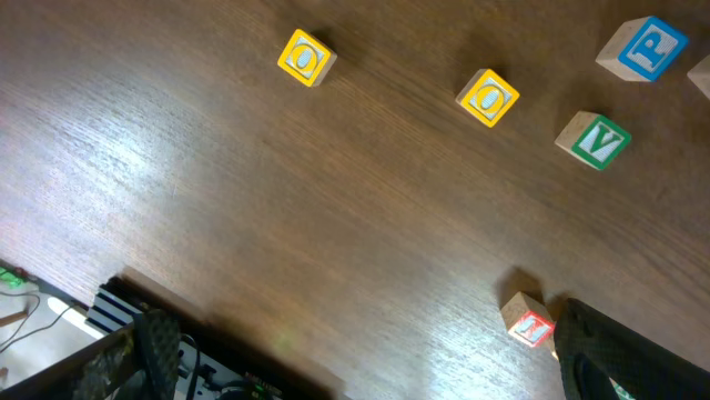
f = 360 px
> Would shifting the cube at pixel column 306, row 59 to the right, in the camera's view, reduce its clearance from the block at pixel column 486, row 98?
yes
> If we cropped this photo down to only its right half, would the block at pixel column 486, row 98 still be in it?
yes
